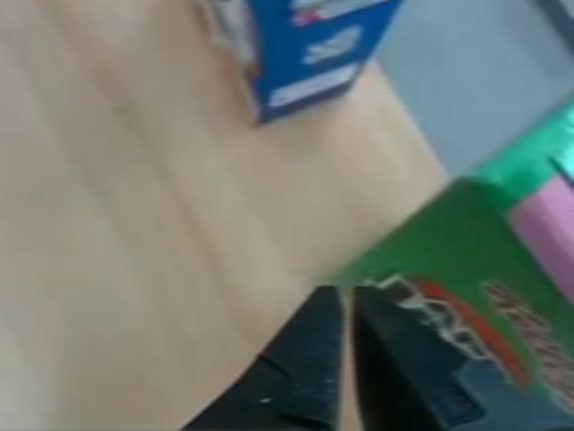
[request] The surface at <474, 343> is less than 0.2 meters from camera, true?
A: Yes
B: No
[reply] A
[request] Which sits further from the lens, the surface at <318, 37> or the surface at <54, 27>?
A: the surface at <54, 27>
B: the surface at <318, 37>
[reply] A
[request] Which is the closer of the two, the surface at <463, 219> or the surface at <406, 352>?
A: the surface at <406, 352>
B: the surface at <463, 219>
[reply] A
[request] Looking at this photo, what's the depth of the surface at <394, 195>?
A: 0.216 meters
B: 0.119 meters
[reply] A
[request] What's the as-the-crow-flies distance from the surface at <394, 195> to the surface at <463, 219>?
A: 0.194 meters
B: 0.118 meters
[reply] B
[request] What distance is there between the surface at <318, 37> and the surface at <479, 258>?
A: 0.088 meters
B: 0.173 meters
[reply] A
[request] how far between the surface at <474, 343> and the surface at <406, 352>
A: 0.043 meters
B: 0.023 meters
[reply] A
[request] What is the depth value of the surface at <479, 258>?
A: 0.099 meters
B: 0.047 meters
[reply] A
